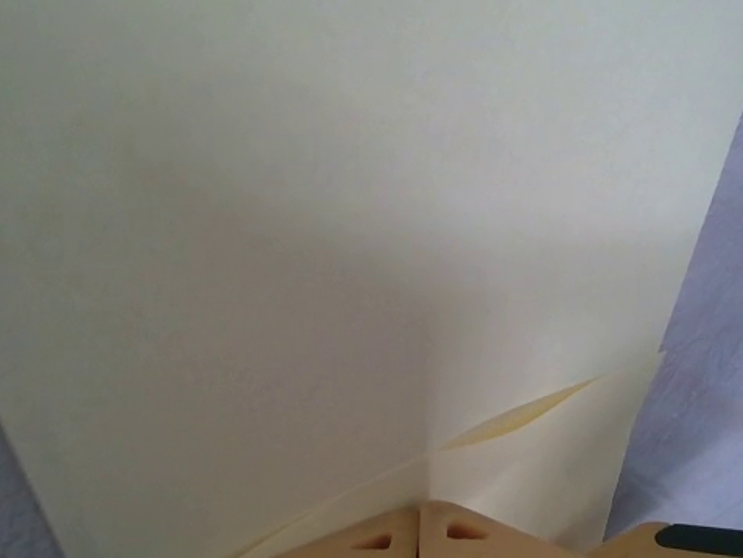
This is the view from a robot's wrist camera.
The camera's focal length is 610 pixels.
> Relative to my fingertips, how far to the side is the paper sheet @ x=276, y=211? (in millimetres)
13 millimetres left
